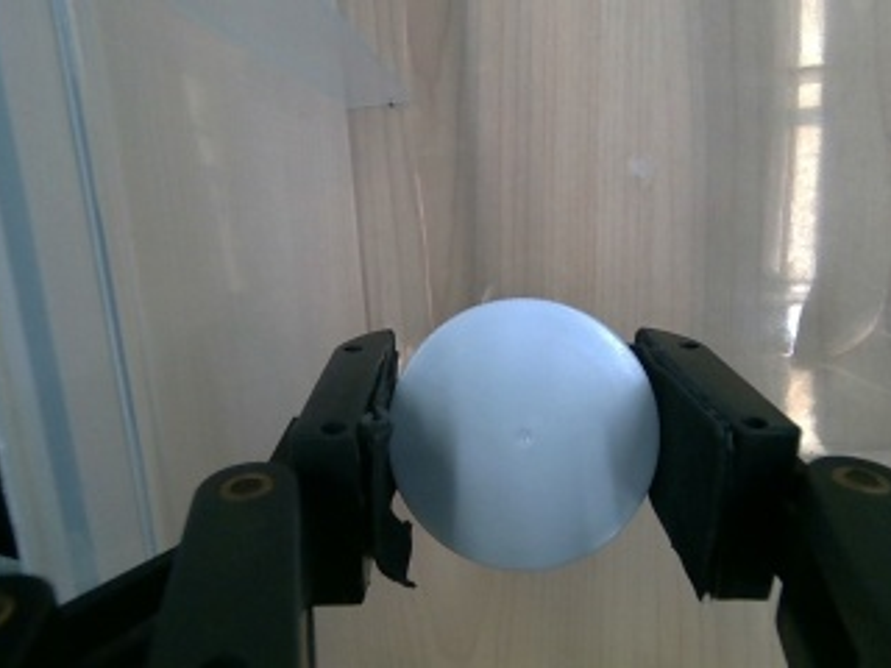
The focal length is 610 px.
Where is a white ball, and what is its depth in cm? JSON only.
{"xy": [524, 410], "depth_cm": 8.7}
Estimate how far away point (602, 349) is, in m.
0.09
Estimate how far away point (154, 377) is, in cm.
16.4
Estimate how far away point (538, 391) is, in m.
0.09
